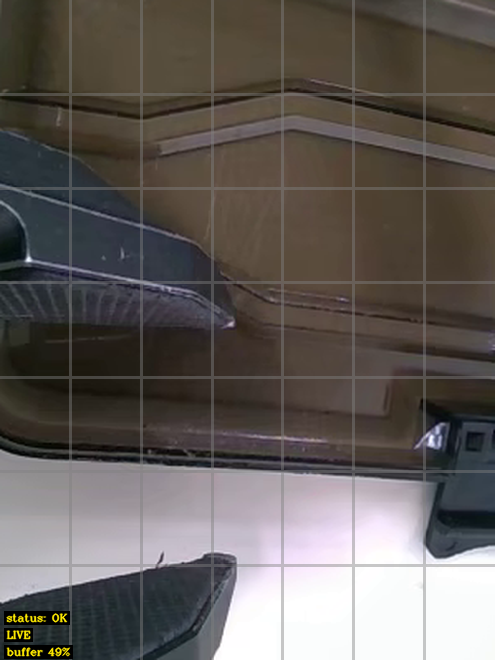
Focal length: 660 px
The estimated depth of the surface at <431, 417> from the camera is 119 millimetres.
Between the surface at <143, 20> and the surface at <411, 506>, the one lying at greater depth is the surface at <411, 506>.
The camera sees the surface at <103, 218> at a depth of 67 millimetres.
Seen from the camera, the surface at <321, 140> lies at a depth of 105 millimetres.
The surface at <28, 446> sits 93 millimetres from the camera.
